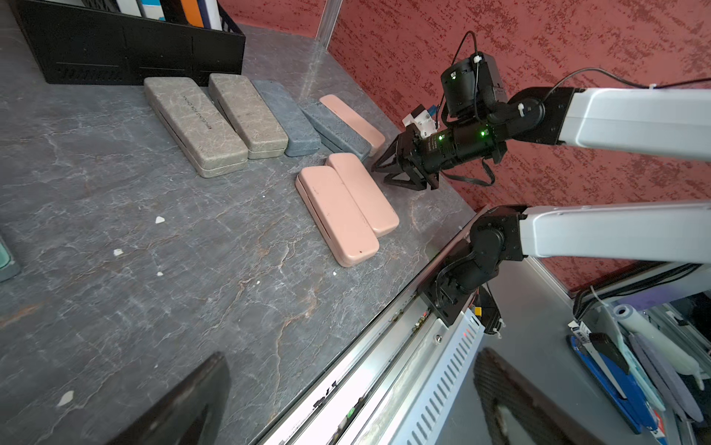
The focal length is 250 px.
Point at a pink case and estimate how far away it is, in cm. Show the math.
Location: (344, 227)
Edges: (309, 167), (363, 260)
Size in the image = √((363 − 309)² + (260 − 167)²) = 108 px
Physical size ≈ 16.4 cm
Distance from the camera = focal length × physical size / size in the image = 250 × 16.4 / 108 = 38.0 cm
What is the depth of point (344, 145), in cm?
48.4
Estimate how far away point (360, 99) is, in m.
0.698
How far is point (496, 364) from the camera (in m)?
0.082
